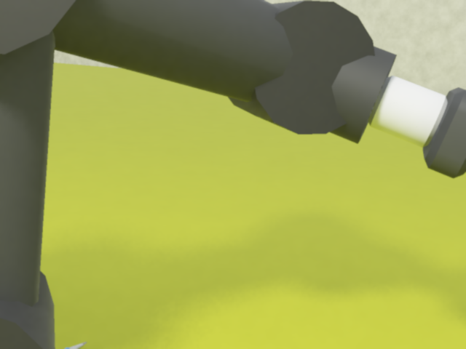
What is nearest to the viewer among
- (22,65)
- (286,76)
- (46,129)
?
(22,65)

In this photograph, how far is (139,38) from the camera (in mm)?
345

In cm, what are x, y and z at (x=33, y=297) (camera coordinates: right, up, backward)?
(-10.6, -6.6, -33.9)

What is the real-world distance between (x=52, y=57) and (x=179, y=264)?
0.48 metres

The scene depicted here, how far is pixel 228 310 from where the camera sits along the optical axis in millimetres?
647

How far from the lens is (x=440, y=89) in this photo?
3285mm

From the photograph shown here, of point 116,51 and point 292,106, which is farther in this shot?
point 292,106

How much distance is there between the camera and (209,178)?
122.8cm

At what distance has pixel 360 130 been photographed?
0.45 meters

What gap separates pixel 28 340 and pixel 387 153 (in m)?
1.36

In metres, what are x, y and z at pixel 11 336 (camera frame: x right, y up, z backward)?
(-0.105, -0.077, -0.302)

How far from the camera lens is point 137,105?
236.6 cm

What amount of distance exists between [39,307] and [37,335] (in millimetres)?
35

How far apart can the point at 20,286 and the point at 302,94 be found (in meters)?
0.22

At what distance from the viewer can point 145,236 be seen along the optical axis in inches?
34.14

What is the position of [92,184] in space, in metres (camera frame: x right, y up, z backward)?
(-0.254, -0.018, -1.147)

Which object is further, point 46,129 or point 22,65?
point 46,129

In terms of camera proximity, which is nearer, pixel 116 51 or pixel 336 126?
pixel 116 51

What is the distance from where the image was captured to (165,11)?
0.35m

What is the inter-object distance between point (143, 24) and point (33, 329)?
0.17 meters

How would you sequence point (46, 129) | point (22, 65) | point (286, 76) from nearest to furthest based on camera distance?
point (22, 65) < point (46, 129) < point (286, 76)

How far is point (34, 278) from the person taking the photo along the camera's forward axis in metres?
0.34
